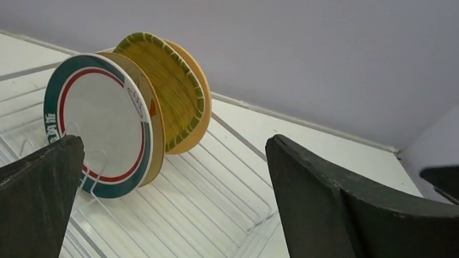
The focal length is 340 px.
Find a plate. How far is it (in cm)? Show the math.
Position in the image: (93, 102)
Edge pixels: (60, 65), (140, 183)
Apparent size = √((140 - 60)² + (183 - 65)²) = 143 px
True size ≈ 19.1 cm
Depth = focal length × true size / apparent size = 340 × 19.1 / 143 = 45.4 cm
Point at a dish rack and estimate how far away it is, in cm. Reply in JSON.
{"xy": [184, 239], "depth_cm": 49.1}
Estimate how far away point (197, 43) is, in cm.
76.1
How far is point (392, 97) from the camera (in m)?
0.888
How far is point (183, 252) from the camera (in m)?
0.478
